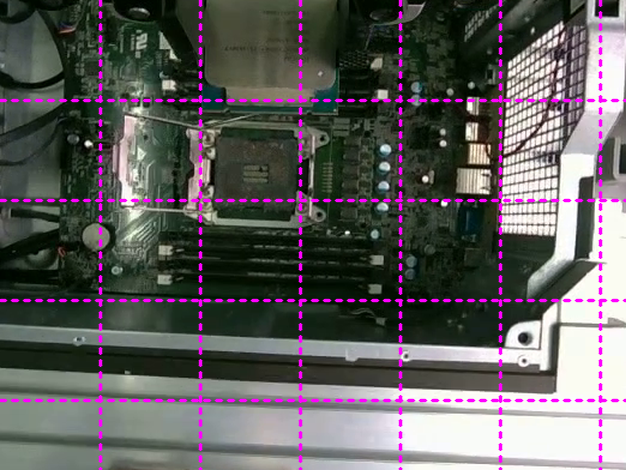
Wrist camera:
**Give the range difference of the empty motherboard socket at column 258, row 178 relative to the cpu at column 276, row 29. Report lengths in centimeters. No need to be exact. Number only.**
19

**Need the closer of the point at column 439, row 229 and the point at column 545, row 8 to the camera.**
point at column 545, row 8

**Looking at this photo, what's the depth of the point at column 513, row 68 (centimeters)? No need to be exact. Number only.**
30

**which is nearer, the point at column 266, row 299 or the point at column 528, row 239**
point at column 528, row 239

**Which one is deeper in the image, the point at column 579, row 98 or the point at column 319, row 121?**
point at column 319, row 121

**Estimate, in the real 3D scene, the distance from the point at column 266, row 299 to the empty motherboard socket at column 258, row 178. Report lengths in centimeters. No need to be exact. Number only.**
9

